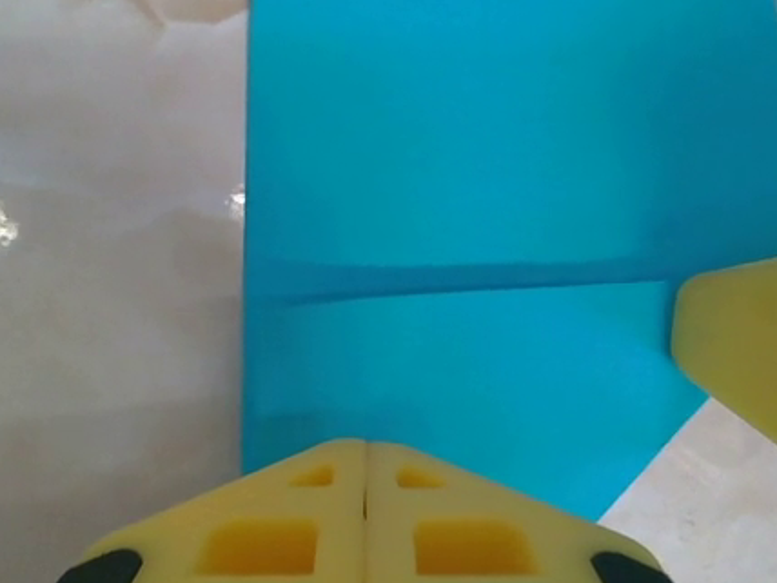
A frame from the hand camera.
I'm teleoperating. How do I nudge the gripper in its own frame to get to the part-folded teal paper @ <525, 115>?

2.7 centimetres right, then 3.4 centimetres up, then 4.9 centimetres forward

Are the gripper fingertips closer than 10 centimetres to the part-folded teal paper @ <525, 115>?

yes

